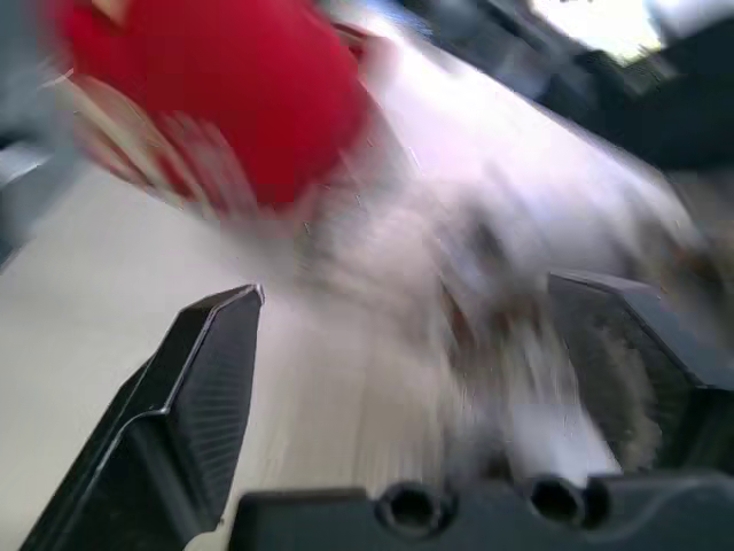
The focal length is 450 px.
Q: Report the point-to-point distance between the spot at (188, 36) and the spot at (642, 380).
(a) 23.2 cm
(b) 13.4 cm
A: (b) 13.4 cm
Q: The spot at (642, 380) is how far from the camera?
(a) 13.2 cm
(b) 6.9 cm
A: (b) 6.9 cm
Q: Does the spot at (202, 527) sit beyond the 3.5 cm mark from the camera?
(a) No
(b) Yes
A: (b) Yes
